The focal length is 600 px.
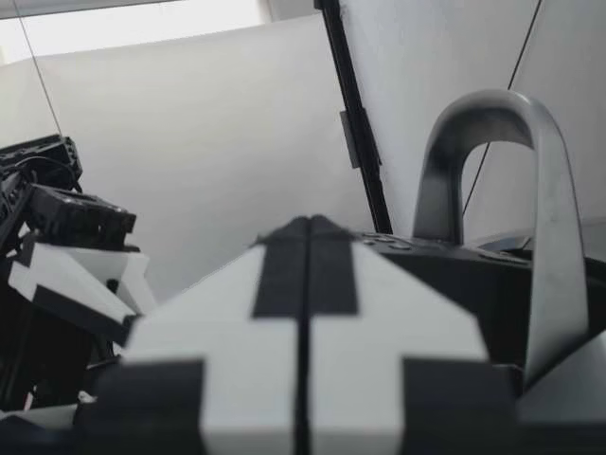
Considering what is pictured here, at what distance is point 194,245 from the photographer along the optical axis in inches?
38.83

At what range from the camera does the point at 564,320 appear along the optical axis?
20.3 centimetres

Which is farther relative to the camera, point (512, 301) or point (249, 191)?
point (249, 191)

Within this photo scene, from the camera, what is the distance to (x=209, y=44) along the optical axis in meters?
0.95

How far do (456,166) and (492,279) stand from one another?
8.6 centimetres

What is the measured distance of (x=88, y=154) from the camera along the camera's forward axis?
0.94 metres

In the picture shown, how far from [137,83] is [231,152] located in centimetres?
17.9

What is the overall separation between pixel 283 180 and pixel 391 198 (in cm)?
20.7

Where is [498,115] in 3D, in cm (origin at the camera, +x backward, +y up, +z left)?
(-24.3, 4.9, -8.0)

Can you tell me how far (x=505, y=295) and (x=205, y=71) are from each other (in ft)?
2.68

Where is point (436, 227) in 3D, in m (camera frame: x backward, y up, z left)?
(-0.291, 0.005, -0.066)

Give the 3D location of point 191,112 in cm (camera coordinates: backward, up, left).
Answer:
(-95.5, 19.7, 17.2)

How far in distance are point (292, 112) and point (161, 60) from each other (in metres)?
0.22

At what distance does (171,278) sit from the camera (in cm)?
99.0

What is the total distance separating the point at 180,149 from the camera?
0.96m

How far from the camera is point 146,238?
975 mm

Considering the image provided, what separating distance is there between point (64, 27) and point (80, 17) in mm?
66

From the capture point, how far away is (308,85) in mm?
966

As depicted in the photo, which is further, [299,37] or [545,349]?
[299,37]

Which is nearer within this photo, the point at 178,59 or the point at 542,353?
the point at 542,353

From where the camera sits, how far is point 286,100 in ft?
3.17
